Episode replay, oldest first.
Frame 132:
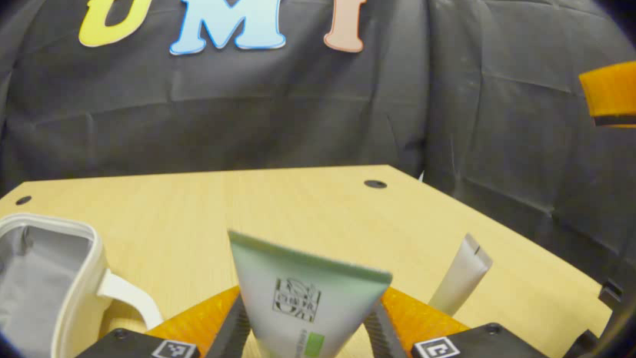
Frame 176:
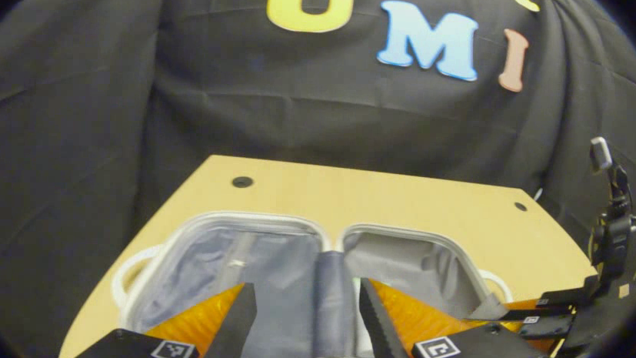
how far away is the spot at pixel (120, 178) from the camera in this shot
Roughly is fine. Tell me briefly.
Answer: Somewhere near 82 cm.
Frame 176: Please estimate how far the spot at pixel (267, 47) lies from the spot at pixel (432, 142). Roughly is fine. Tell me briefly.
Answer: I get 78 cm.
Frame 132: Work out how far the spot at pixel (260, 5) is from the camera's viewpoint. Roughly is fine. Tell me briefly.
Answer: 66 cm, roughly.
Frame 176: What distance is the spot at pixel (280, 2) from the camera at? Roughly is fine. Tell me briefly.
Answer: I'd say 69 cm.
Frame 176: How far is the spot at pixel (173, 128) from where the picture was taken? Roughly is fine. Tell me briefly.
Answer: I'd estimate 92 cm.
